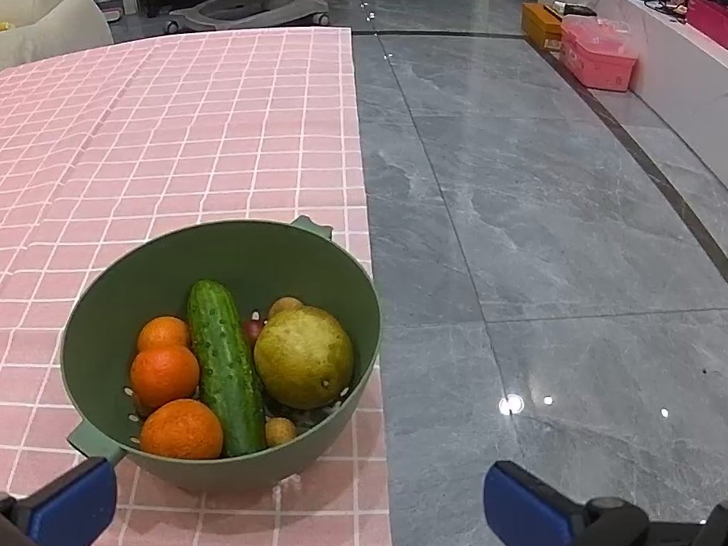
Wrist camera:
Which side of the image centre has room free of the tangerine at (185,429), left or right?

right

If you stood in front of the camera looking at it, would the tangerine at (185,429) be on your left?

no

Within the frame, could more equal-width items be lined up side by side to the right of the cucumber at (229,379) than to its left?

yes

